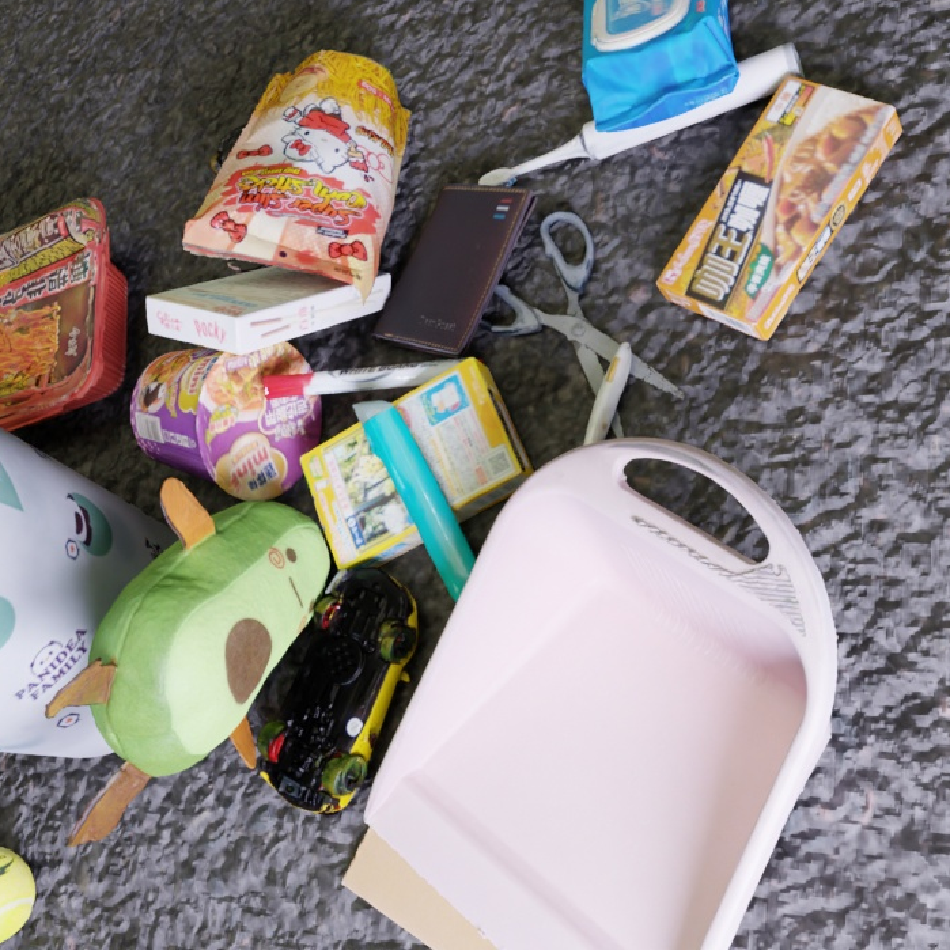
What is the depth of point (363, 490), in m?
0.79
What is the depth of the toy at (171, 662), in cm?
74.4
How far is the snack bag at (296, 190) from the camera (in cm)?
87.3
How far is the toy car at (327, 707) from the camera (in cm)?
77.4
